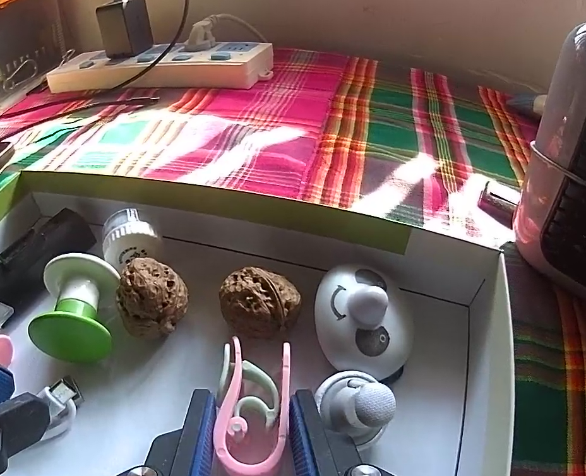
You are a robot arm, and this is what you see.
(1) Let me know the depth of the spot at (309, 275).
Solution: roughly 0.165 meters
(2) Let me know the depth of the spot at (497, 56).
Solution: roughly 0.373 meters
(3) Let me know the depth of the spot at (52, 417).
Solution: roughly 0.108 meters
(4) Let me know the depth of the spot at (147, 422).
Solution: roughly 0.117 meters
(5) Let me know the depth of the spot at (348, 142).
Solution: roughly 0.256 meters
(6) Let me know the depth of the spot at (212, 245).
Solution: roughly 0.175 meters
